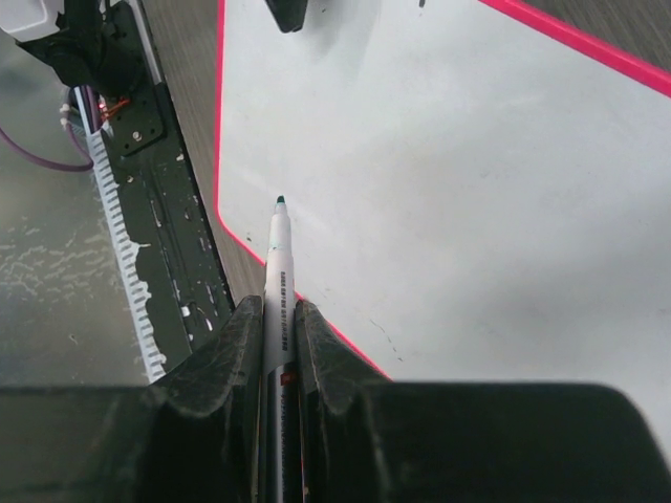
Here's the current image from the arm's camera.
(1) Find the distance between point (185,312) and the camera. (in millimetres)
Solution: 495 mm
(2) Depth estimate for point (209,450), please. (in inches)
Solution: 1.9 in
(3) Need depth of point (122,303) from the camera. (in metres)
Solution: 0.518 m
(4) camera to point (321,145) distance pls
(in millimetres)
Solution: 299 mm
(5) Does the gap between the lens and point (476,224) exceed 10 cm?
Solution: Yes
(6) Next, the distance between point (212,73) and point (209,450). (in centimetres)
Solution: 53.6 cm
